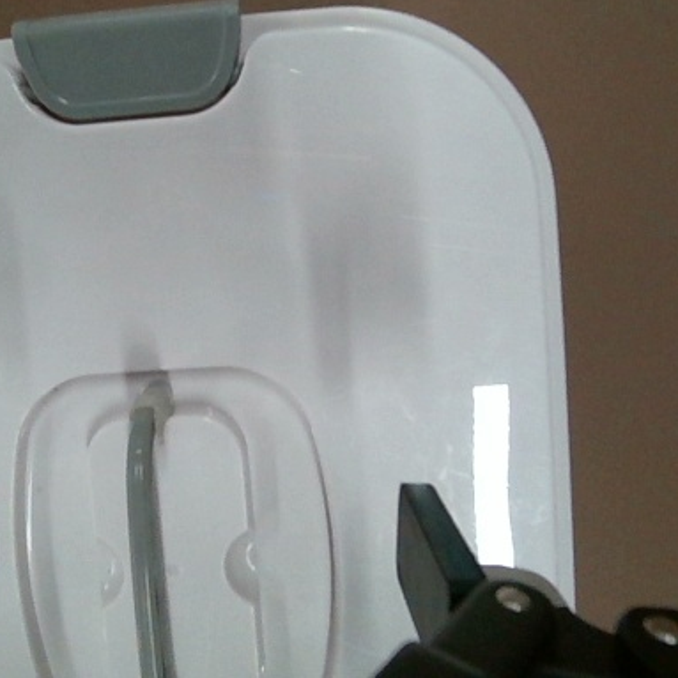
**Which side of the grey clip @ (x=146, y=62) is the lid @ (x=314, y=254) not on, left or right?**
left

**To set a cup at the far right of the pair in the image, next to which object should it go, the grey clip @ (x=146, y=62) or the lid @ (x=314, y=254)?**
the lid

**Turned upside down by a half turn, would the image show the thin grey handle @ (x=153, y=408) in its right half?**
yes

